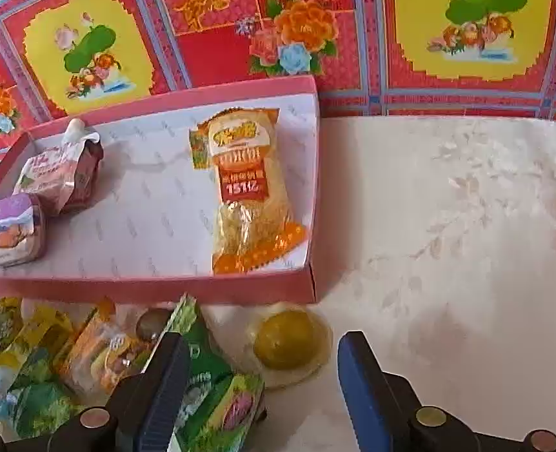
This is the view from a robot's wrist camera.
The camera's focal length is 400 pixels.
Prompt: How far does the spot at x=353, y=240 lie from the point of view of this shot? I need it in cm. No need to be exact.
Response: 21

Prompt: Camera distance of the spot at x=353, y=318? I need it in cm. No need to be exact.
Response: 18

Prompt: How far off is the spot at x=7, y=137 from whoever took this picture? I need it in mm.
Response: 335

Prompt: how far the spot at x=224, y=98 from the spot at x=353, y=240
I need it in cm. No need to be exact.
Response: 16

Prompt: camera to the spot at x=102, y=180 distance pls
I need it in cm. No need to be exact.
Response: 28

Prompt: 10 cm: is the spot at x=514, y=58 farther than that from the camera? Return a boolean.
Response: true

